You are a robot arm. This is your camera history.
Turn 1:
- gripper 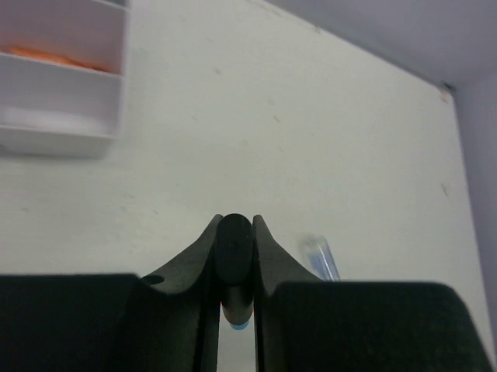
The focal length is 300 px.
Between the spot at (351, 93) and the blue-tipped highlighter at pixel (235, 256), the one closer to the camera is the blue-tipped highlighter at pixel (235, 256).
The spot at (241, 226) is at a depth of 0.12 meters.
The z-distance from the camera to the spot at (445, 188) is 0.61 meters.
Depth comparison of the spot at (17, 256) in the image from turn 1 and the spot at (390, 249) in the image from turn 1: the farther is the spot at (390, 249) in the image from turn 1.
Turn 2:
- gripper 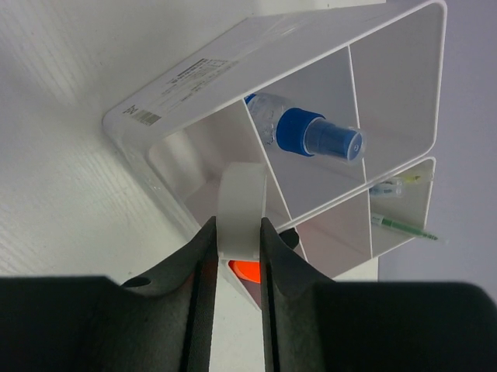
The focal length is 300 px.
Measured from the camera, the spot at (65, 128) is 0.17 meters away.
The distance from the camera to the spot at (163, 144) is 0.22 meters.
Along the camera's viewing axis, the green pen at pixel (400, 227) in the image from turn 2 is 0.27 meters out.
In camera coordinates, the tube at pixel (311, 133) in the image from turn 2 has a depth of 0.14 meters.
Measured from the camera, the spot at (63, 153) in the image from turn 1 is 0.29 meters away.
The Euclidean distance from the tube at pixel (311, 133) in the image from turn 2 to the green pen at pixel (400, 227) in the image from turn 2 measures 0.17 meters.
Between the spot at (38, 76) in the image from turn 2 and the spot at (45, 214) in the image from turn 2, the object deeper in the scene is the spot at (45, 214) in the image from turn 2.
